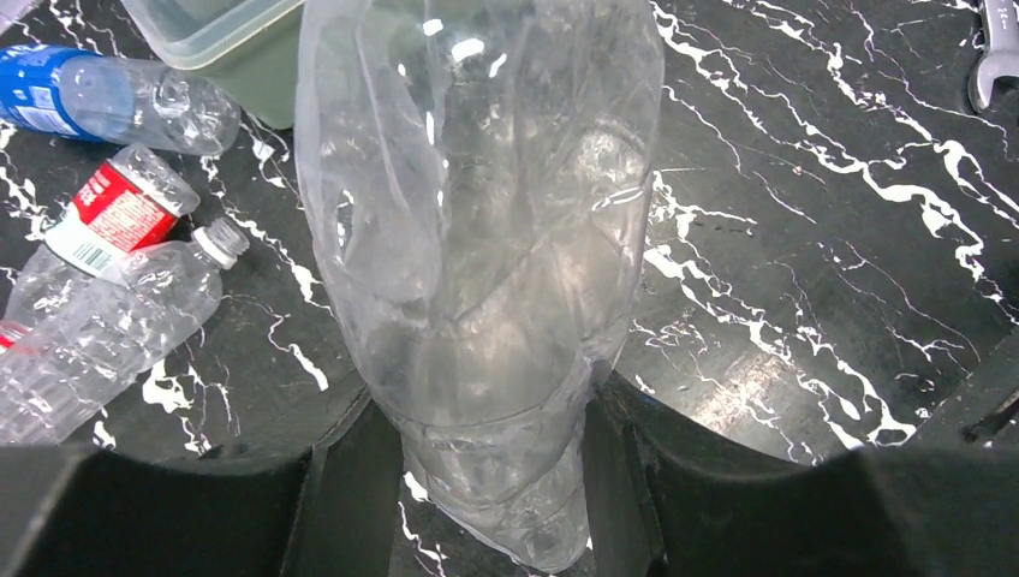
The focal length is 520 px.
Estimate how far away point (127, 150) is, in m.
0.355
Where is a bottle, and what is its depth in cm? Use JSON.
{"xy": [143, 307], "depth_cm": 32.6}
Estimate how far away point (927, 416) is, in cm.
31.8
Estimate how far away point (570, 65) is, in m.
0.085
